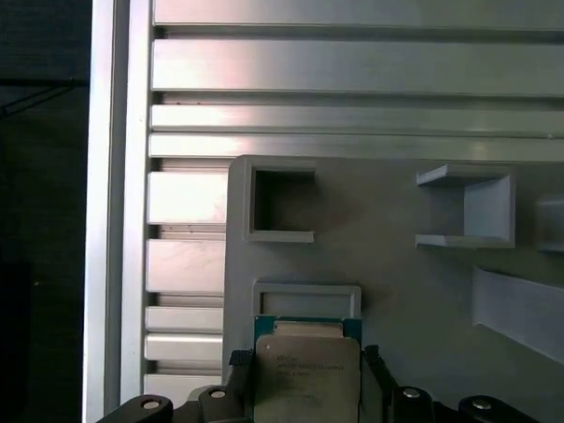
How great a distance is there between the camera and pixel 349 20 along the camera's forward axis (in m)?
0.220

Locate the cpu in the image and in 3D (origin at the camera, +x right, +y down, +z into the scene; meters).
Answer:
(306, 381), at (0.010, 0.068, 0.147)

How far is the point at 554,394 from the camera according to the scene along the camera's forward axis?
0.206 m

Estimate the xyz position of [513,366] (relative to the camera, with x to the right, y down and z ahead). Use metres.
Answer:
(0.131, 0.088, 0.207)

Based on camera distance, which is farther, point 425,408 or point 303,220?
point 303,220

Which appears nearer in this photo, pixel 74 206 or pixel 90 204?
pixel 90 204

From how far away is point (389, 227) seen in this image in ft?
0.689

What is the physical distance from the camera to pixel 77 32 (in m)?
1.109

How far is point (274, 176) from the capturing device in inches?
7.54

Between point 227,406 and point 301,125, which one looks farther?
point 301,125

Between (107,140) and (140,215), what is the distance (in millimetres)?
48

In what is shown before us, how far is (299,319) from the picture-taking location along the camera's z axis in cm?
16.5

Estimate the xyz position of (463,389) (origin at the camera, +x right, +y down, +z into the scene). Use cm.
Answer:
(10.3, 10.1, 20.6)

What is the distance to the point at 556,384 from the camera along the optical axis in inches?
8.12

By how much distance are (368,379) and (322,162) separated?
119mm

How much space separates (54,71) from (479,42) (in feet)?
4.053

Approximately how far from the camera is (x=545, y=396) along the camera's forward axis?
0.676ft

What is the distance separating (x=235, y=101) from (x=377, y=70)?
0.283 feet
